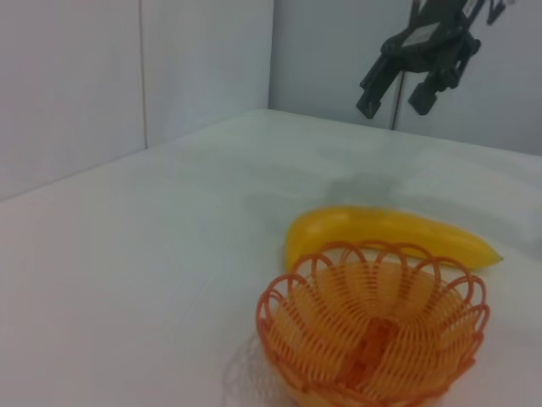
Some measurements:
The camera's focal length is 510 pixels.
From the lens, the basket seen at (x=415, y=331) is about 35 cm away.
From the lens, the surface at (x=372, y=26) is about 95 cm away.
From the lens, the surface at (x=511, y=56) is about 87 cm away.
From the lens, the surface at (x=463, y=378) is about 33 cm away.
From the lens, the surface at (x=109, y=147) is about 67 cm away.
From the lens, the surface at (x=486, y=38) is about 88 cm away.
